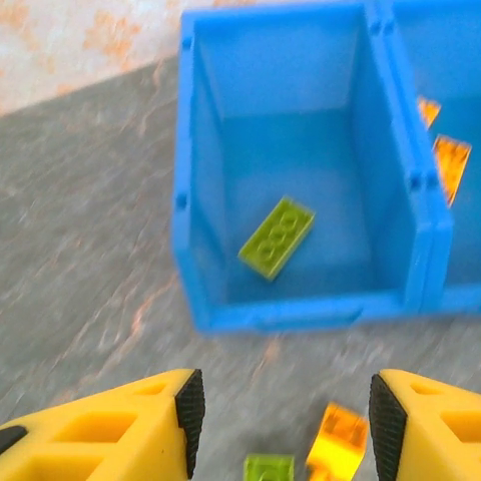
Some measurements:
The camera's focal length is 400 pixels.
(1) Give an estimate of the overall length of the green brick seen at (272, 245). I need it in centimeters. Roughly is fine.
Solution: 7 cm
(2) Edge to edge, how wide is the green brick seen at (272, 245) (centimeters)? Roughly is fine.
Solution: 3 cm
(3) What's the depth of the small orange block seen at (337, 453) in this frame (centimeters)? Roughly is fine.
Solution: 26 cm
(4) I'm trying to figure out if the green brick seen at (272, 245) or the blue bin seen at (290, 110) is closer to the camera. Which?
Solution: the green brick
